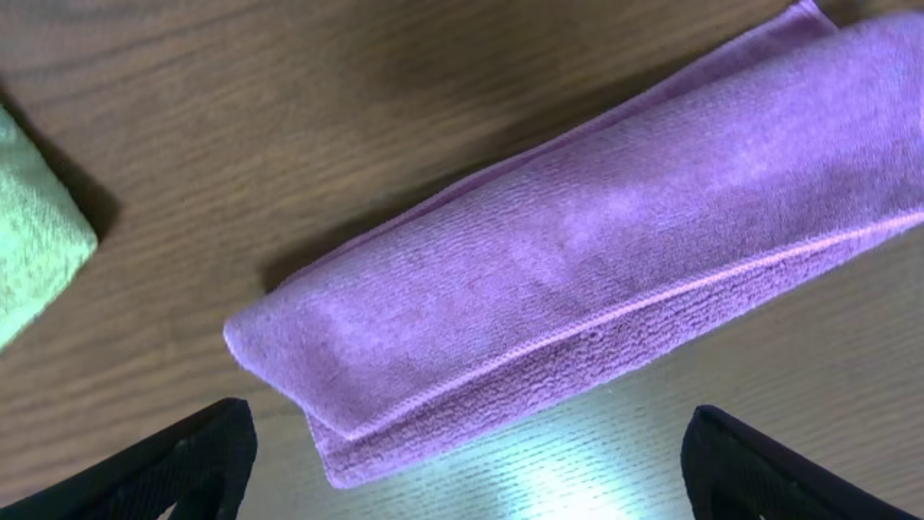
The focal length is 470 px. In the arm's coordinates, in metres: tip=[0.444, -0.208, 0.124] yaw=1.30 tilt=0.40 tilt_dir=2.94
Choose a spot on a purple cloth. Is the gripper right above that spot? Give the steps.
Purple cloth: pixel (637, 230)
Where the gripper would land: (470, 324)
Error right in the image ≈ 0.070 m
Error up in the image ≈ 0.041 m
Image right, in the arm's axes = (cos(yaw), sin(yaw)) = (cos(1.30), sin(1.30)) = (0.267, 0.964)
Image up, in the arm's axes = (-sin(yaw), cos(yaw)) = (-0.964, 0.267)
Move = error right * image right + error up * image up = 0.070 * (0.267, 0.964) + 0.041 * (-0.964, 0.267) = (-0.021, 0.078) m
New position = tip + move = (0.444, -0.208) + (-0.021, 0.078) = (0.423, -0.130) m
Length of the move = sqrt((-0.021)^2 + 0.078^2) = 0.081 m
Lined up (within 0.02 m)? 0.081 >= 0.02, so no
